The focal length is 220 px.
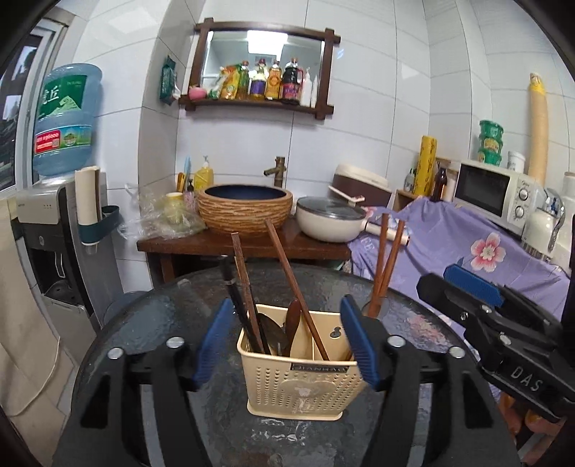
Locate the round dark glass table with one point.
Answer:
(151, 323)

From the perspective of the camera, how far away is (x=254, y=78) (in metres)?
0.821

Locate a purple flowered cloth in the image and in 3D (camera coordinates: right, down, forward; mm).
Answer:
[467,244], at (744, 10, 686)

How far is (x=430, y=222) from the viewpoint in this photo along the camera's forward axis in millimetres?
890

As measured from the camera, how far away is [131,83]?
0.481 metres

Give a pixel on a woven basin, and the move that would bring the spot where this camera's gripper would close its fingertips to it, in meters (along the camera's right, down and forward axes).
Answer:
(246, 208), offset (-0.133, -0.145, 0.581)

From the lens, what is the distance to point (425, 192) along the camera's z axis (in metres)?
1.039

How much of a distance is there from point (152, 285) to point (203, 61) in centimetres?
111.2

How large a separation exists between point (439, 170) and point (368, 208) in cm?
47.8

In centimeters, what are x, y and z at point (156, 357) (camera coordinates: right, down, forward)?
(-4.9, 4.4, 6.4)

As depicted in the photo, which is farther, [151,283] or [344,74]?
[344,74]

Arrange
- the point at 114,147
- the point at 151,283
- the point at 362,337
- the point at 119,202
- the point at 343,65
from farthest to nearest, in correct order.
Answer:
the point at 343,65 > the point at 151,283 > the point at 119,202 > the point at 114,147 > the point at 362,337

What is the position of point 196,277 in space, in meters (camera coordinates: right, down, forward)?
(-0.235, 0.092, 0.531)

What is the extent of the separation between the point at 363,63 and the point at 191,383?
143.0cm

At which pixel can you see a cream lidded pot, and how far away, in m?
[329, 218], 0.755 m

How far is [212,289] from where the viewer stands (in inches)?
19.56

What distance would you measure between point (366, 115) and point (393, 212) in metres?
0.574

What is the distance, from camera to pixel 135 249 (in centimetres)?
73.1

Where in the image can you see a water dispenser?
(54, 215)

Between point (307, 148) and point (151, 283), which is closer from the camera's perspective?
point (151, 283)

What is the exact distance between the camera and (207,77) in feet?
2.770

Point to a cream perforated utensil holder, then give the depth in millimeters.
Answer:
(298, 381), 183 millimeters

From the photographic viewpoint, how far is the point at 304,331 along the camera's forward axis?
0.234 m
